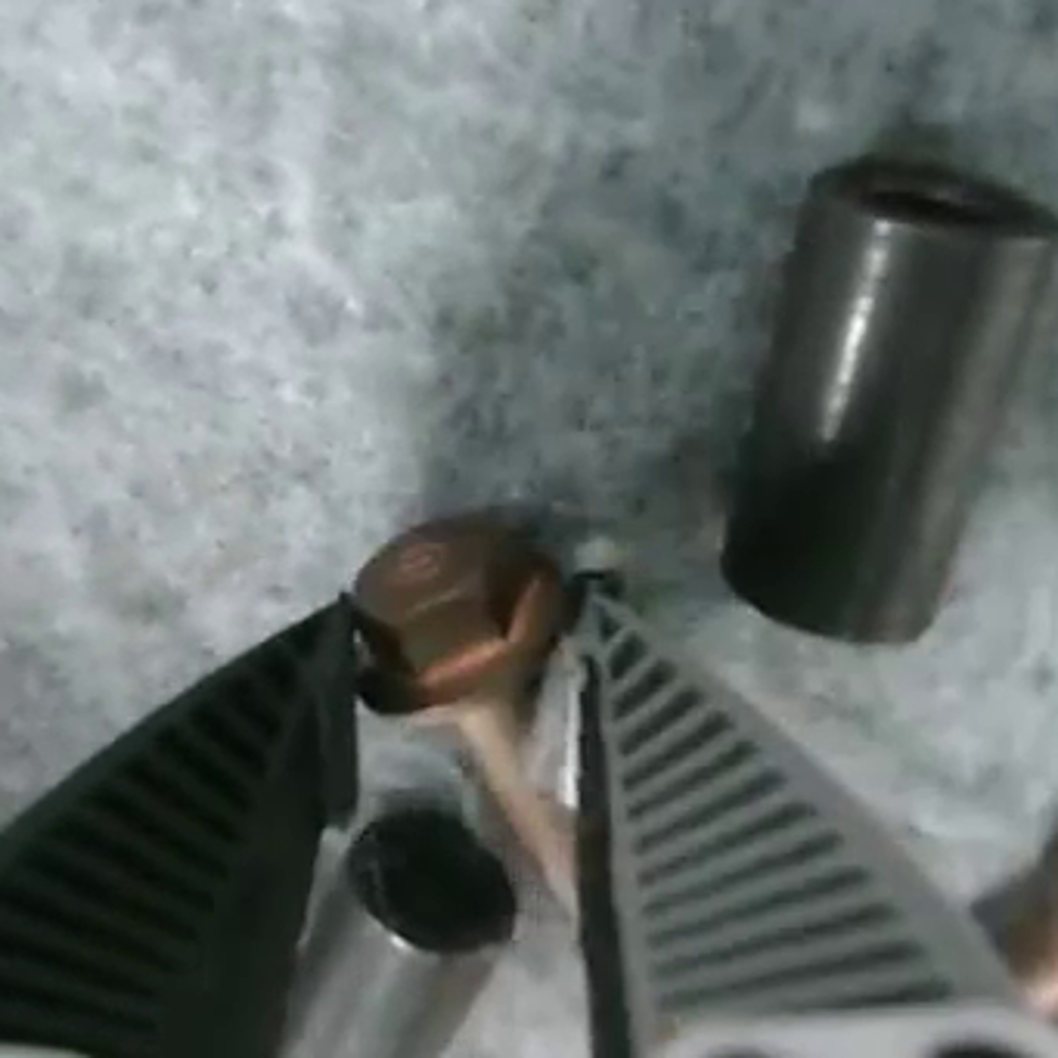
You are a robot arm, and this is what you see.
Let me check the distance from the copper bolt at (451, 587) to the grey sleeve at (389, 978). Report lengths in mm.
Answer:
43 mm
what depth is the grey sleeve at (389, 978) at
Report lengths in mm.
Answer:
132 mm
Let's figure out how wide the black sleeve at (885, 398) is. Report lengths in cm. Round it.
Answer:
2 cm
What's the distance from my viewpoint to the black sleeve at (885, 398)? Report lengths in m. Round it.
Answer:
0.10 m
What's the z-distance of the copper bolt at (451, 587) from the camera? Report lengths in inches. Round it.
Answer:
5 in
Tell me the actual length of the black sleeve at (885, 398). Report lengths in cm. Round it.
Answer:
4 cm
